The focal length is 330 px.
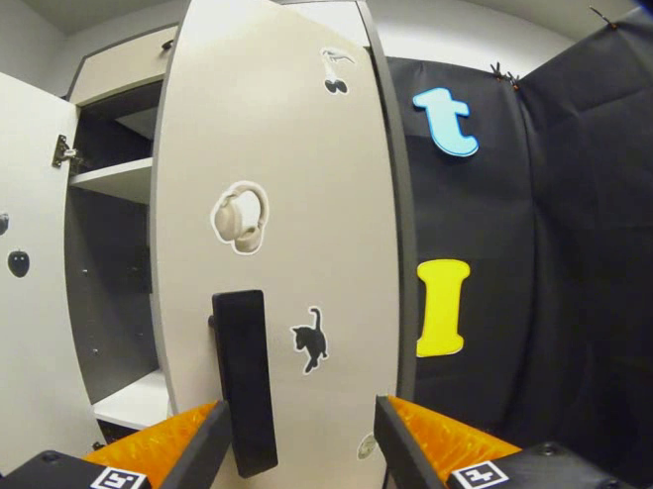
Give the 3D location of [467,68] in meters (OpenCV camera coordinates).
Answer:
(0.542, -0.746, 0.936)

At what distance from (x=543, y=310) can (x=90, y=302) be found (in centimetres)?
120.3

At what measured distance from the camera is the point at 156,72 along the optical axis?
374 mm

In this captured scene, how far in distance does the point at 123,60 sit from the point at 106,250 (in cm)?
40.4

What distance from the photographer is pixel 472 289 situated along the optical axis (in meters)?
0.893

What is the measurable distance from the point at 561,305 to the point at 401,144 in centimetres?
83.5

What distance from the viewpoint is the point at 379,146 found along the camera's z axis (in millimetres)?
350

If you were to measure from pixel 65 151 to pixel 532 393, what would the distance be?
142.7 centimetres

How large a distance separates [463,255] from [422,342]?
0.318 metres

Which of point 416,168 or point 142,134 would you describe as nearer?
point 142,134

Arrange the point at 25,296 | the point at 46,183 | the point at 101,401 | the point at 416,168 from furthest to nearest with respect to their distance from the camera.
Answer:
the point at 416,168 → the point at 101,401 → the point at 46,183 → the point at 25,296

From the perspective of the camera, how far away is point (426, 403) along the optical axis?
87.6 cm

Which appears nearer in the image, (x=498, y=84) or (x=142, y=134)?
(x=142, y=134)

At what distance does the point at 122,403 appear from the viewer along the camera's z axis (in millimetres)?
408

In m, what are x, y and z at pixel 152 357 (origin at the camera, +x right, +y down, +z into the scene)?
(-0.397, 0.295, 0.607)

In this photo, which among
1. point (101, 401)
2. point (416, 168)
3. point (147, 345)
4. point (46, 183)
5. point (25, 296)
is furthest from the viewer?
point (416, 168)

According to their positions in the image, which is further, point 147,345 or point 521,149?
point 521,149

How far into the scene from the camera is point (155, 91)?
412mm

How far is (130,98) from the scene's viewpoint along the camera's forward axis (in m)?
0.411

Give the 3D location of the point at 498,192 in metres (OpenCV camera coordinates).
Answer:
(0.555, -0.193, 0.903)

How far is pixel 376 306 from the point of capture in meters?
0.320

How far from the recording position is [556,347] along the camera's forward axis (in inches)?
29.99

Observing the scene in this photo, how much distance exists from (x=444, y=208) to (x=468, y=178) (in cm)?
14.3
